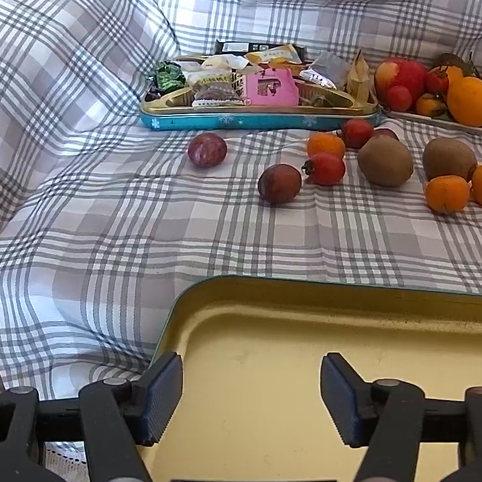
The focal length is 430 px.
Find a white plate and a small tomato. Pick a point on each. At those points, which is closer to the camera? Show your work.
White plate: pixel (451, 124), depth: about 51.8 cm
Small tomato: pixel (326, 169), depth: about 40.3 cm
Comparison: 40.3 < 51.8
Closer: small tomato
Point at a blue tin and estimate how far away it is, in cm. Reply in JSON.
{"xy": [259, 120], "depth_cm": 49.9}
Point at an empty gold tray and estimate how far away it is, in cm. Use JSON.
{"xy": [366, 293], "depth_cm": 30.4}
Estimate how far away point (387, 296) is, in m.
0.303
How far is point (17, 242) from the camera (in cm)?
36.2
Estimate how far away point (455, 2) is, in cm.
52.3
